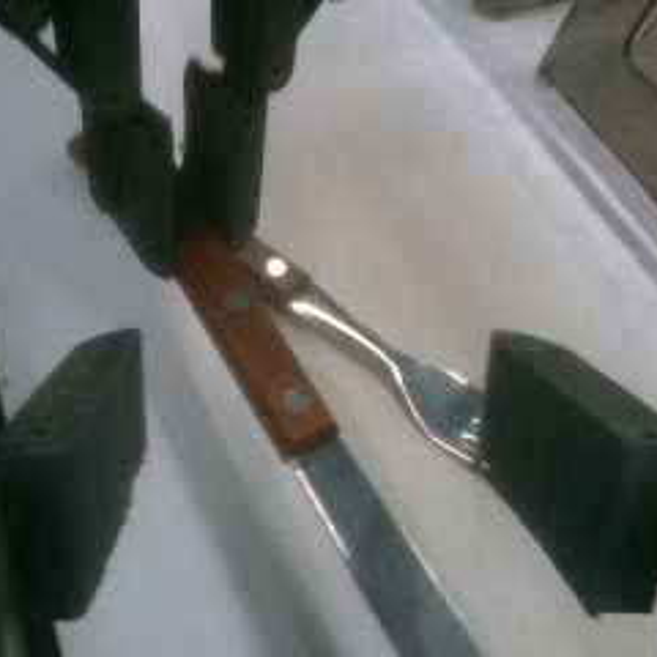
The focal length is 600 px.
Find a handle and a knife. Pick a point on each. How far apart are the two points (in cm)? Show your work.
Handle: at (258, 354), depth ≈ 12.8 cm
Knife: at (310, 442), depth ≈ 12.2 cm
Offset across the image ≈ 2.1 cm
Depth offset = 12.8 − 12.2 = 0.6 cm
Straight-line distance = √(offset across the image² + depth offset²) = √(2.1² + 0.6²) = 2.2 cm
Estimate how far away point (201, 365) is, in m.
0.182
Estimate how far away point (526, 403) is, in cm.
8.4
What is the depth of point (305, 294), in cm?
19.1
